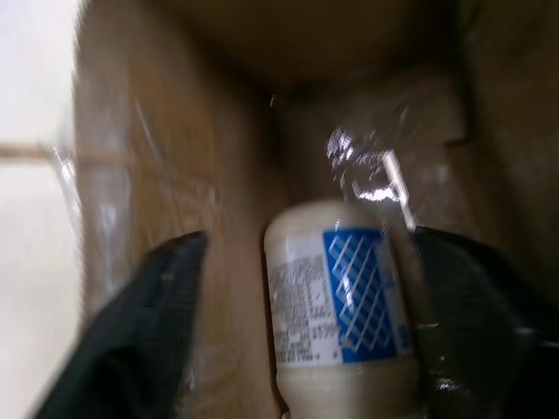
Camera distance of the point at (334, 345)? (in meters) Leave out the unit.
0.120
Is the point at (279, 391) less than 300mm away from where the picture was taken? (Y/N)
Y.
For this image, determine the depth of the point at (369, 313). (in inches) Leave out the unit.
4.8
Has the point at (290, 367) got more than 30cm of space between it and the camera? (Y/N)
N.
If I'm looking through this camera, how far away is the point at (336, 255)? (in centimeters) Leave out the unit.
12.7
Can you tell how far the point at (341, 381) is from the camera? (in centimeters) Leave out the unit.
11.6
